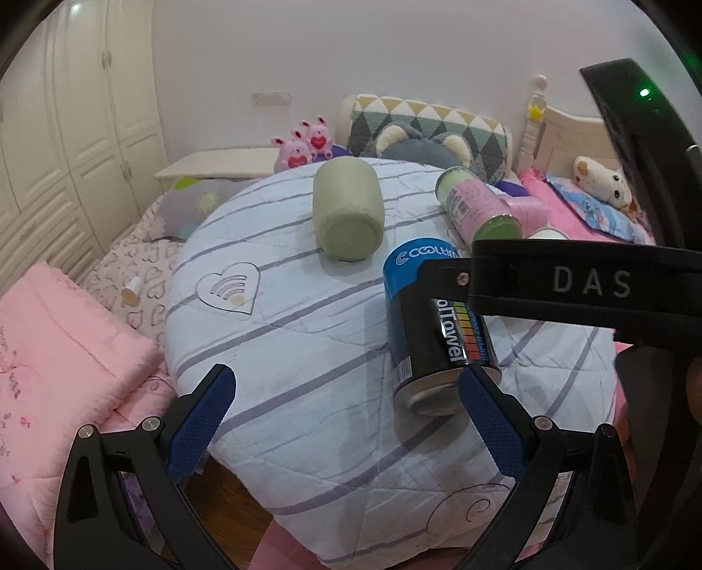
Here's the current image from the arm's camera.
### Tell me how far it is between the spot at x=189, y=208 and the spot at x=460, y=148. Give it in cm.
approximately 111.9 centimetres

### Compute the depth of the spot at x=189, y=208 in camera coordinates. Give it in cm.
approximately 98.7 centimetres

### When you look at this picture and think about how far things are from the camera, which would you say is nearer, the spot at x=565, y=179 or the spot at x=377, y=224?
the spot at x=377, y=224

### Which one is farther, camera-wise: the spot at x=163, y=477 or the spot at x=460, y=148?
the spot at x=460, y=148

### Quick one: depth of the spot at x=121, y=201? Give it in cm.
approximately 126.2 centimetres

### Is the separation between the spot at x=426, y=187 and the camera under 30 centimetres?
no

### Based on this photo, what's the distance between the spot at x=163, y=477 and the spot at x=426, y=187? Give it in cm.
approximately 46.2 centimetres

